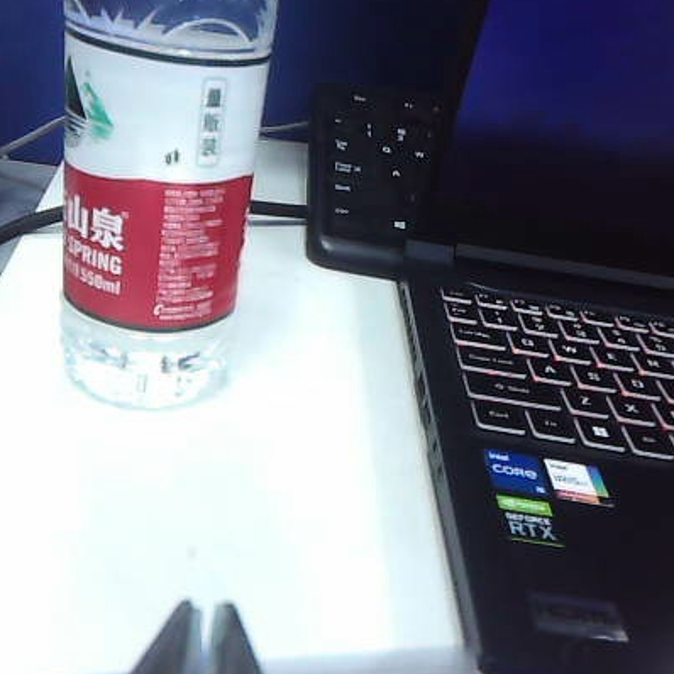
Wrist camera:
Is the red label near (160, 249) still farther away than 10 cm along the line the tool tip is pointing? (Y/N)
Y

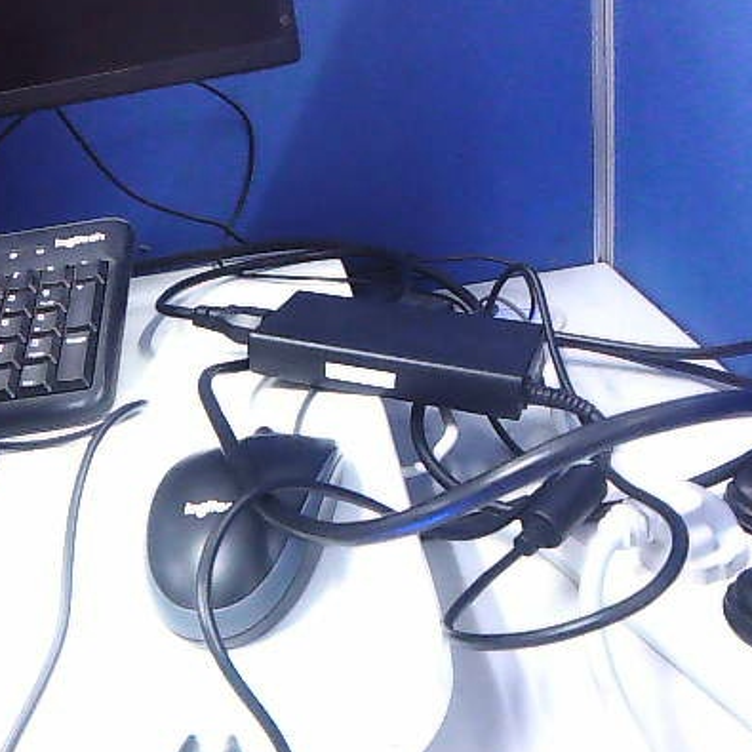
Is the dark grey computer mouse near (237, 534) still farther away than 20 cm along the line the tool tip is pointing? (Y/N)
N

